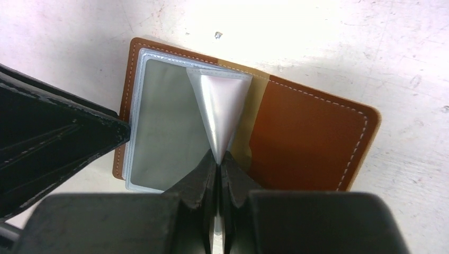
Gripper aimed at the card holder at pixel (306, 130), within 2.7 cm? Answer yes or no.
No
